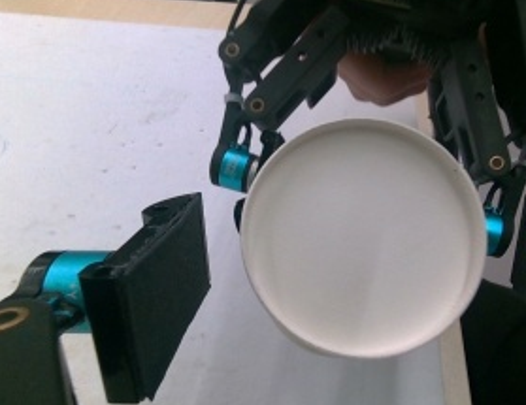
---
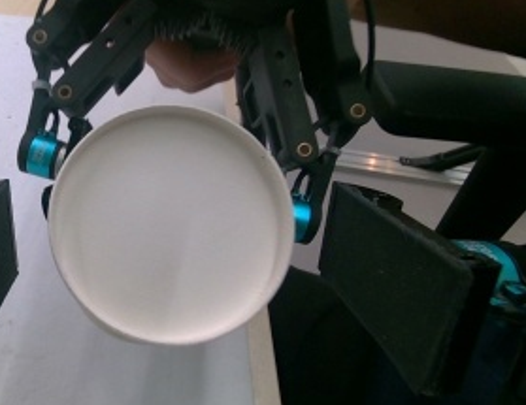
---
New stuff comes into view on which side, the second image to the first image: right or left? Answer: left
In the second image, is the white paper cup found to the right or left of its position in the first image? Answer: left
